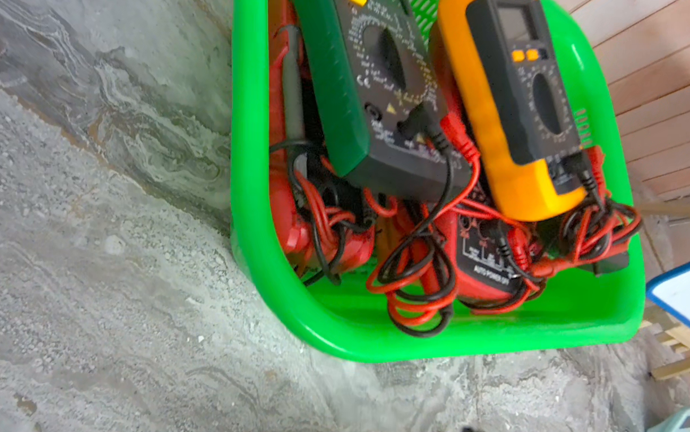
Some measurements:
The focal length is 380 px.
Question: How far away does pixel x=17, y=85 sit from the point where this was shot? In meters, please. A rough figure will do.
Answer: roughly 0.18 m

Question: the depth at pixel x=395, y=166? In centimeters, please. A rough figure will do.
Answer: roughly 18 cm

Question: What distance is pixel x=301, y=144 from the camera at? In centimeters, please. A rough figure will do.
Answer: roughly 20 cm

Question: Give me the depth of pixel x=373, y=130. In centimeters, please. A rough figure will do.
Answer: roughly 17 cm

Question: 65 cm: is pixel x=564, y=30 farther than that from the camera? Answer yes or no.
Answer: no

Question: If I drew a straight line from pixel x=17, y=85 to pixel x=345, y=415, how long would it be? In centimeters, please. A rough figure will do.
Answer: roughly 27 cm

